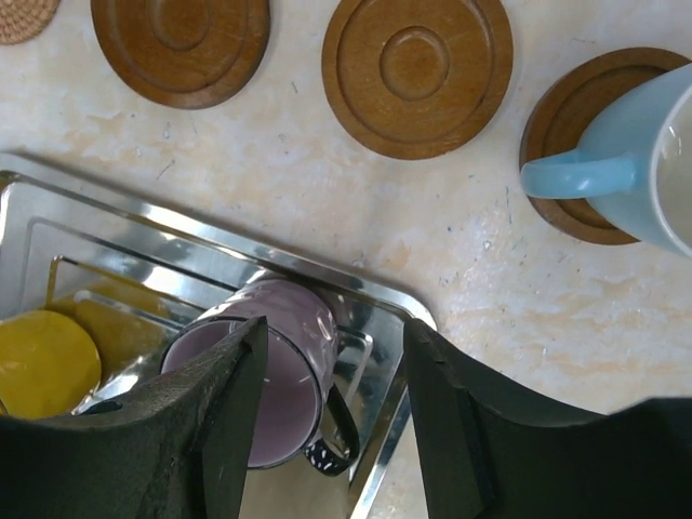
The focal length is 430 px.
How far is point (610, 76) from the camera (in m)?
0.232
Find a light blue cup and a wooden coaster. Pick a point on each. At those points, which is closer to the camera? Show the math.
Light blue cup: at (630, 162), depth ≈ 15.9 cm
Wooden coaster: at (416, 72), depth ≈ 24.7 cm
Compare the depths: 15.9 < 24.7
Closer to the camera: light blue cup
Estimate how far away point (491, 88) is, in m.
0.241
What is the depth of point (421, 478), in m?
0.320
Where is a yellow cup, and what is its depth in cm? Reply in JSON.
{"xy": [49, 356], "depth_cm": 28.0}
